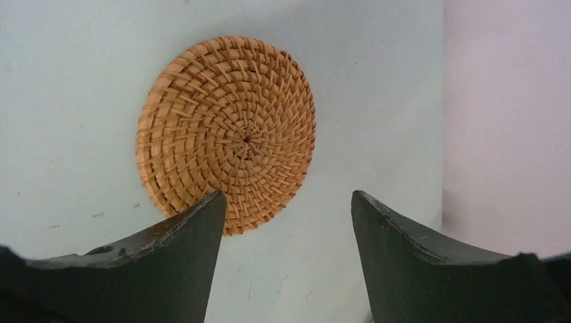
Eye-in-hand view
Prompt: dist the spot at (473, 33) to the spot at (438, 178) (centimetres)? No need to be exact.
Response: I'd say 17 centimetres.

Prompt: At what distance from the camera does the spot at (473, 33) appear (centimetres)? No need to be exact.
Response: Roughly 27 centimetres.

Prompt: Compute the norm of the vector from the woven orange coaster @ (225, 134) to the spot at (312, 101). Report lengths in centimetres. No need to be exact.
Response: Close to 6 centimetres.

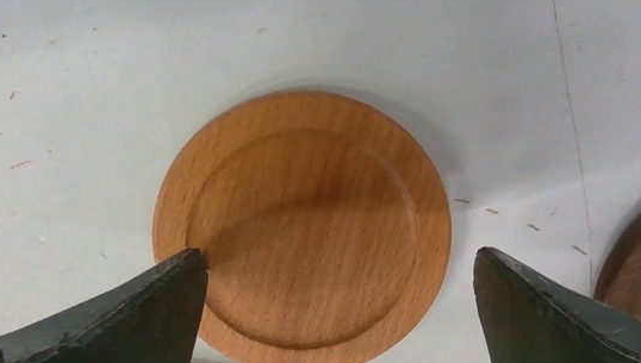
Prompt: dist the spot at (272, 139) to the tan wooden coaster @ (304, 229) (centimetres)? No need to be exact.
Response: I'd say 3 centimetres.

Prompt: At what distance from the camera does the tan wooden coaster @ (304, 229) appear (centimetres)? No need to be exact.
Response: Roughly 15 centimetres.

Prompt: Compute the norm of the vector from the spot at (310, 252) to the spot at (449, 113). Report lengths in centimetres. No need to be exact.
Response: Close to 6 centimetres.

